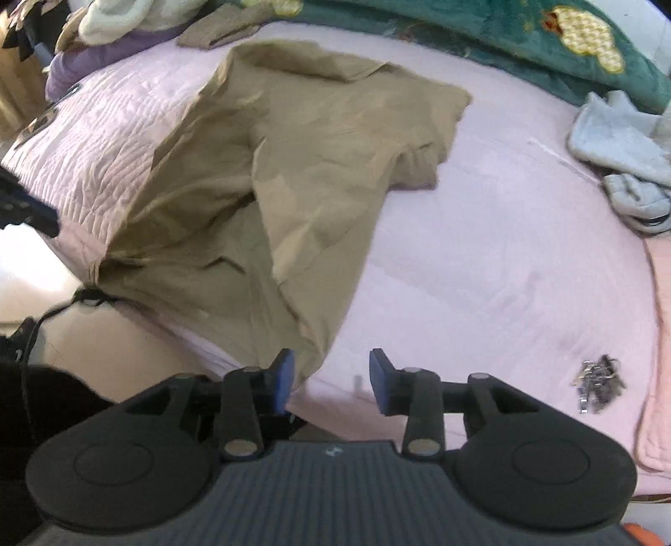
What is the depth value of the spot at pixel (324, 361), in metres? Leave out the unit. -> 0.266
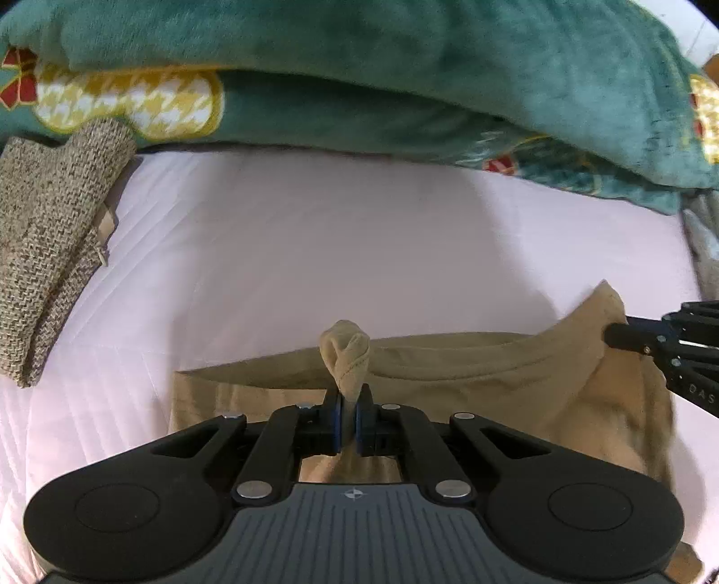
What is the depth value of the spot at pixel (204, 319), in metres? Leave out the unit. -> 0.212
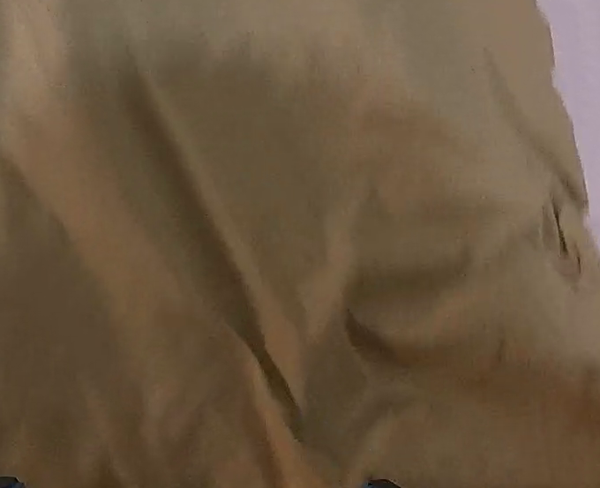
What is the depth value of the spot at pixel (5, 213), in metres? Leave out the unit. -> 0.296
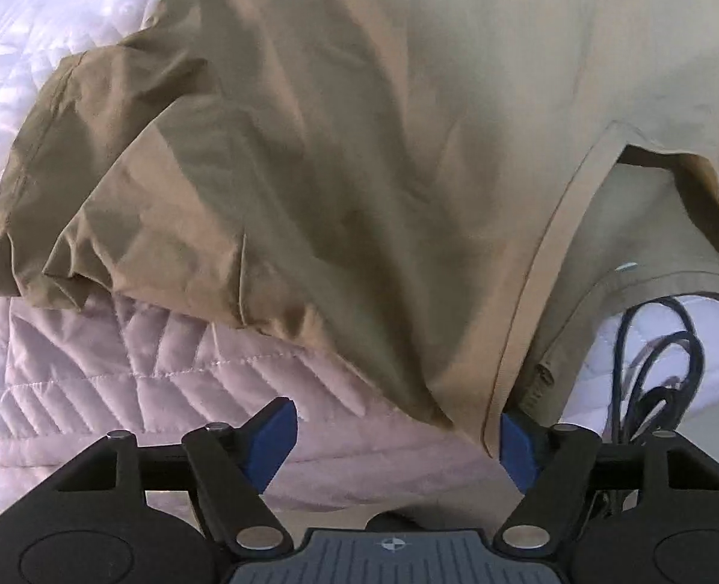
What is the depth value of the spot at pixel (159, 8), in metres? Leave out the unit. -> 0.220
